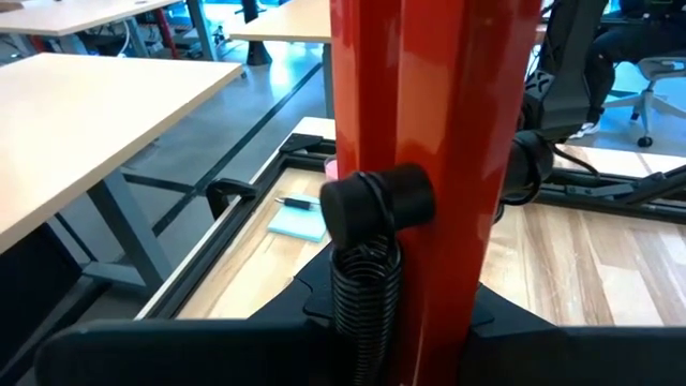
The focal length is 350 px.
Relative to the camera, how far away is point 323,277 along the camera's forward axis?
0.074 metres

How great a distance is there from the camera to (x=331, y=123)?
698 mm

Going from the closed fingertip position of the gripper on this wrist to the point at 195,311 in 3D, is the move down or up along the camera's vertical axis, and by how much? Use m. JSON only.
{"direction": "down", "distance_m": 0.106}

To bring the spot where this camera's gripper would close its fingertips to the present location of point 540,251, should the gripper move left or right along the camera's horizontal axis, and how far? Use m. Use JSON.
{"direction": "right", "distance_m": 0.233}

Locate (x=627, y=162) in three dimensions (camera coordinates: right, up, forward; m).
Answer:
(0.473, 0.057, 0.575)

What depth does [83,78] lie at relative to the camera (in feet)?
3.202

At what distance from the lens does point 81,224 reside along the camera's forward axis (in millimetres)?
1571

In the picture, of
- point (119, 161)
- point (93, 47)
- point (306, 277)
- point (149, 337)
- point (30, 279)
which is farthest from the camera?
point (93, 47)

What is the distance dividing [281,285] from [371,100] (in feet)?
1.190

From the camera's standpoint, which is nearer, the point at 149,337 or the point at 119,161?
the point at 149,337

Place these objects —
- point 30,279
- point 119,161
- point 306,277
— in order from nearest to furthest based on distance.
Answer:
point 306,277, point 119,161, point 30,279

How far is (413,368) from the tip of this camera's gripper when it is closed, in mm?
50

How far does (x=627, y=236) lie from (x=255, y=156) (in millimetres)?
1880

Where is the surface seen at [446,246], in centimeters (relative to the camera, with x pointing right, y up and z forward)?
(1.4, -0.7, 5.0)

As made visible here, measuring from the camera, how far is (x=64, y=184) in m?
0.571

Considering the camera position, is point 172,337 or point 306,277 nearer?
point 172,337

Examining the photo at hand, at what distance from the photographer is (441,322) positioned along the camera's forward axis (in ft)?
0.184

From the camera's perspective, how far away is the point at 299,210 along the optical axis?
494 mm

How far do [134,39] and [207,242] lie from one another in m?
2.507

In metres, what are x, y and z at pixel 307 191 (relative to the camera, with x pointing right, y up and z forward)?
(-0.060, 0.007, 0.532)

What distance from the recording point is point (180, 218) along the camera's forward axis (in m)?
1.666

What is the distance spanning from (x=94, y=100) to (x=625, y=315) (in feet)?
3.598

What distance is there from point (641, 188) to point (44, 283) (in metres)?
1.688

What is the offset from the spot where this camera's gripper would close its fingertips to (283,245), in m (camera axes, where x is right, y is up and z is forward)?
(-0.091, -0.044, 0.339)

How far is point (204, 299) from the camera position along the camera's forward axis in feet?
1.264

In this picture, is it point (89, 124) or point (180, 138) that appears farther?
point (180, 138)

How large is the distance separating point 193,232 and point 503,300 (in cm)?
169.1
